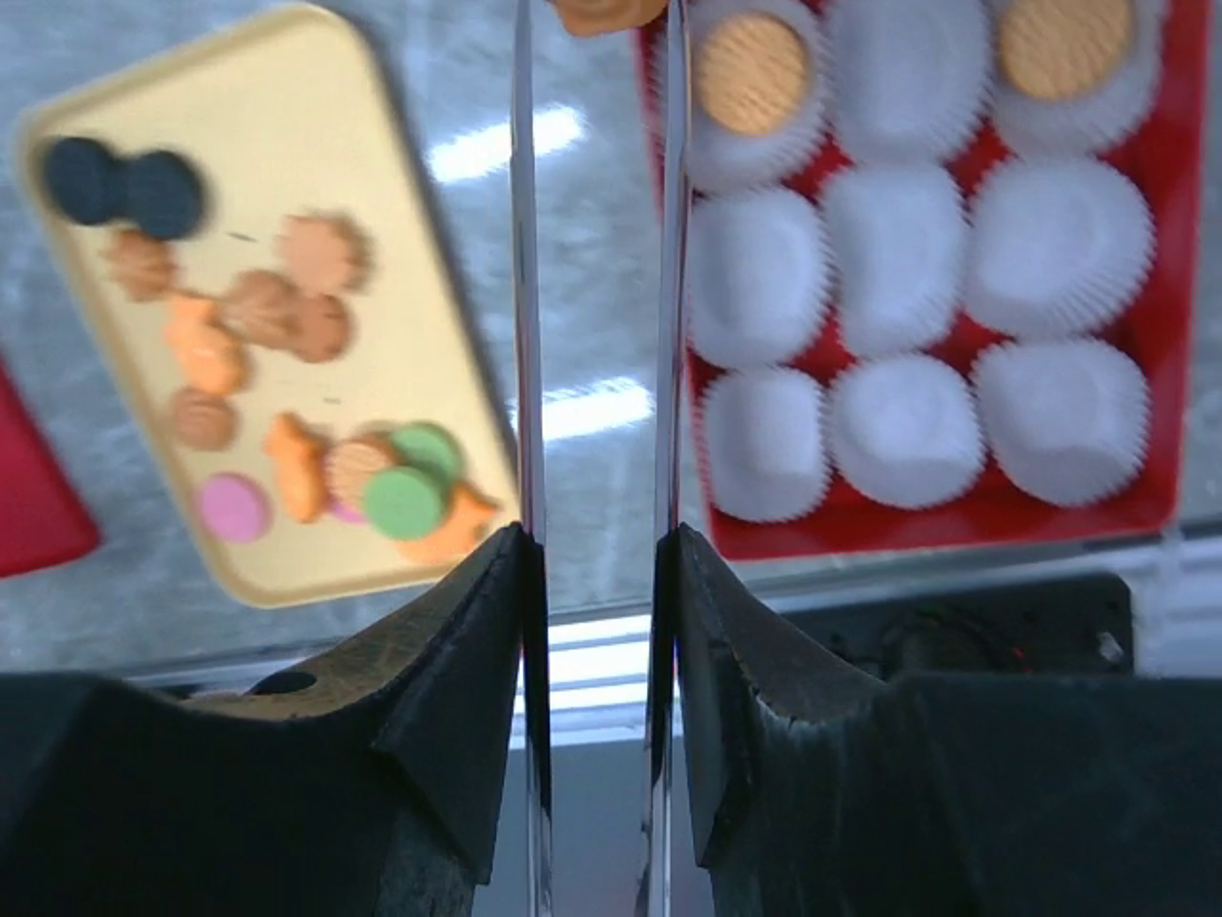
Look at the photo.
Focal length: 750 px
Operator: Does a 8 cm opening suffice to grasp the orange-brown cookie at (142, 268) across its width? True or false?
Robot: true
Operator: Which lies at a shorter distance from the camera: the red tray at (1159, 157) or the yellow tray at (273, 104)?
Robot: the red tray
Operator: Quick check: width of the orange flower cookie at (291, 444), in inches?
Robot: 1.0 in
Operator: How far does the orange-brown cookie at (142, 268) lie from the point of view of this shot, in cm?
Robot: 41.4 cm
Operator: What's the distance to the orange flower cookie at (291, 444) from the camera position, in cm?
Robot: 43.0 cm
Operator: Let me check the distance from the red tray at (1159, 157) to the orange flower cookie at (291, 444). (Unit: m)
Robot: 0.440 m
